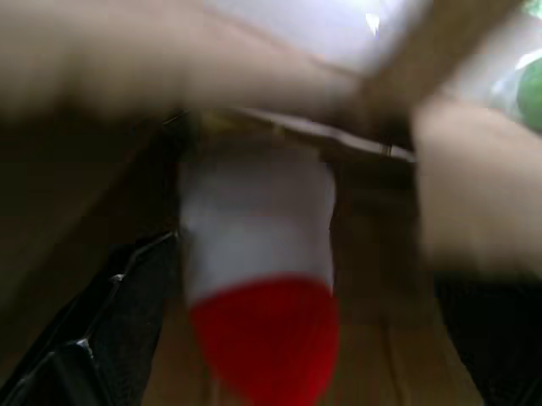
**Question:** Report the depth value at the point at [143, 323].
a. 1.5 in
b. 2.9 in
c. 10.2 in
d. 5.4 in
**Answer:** b. 2.9 in

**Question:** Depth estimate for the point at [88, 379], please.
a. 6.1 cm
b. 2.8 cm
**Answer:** a. 6.1 cm

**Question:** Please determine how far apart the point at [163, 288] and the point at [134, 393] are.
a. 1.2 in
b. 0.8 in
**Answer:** a. 1.2 in

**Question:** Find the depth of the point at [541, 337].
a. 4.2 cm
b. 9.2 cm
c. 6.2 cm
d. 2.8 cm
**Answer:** c. 6.2 cm

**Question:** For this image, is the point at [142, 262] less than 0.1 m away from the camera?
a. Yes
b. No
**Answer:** a. Yes

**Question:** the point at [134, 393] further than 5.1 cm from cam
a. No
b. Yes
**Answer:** b. Yes

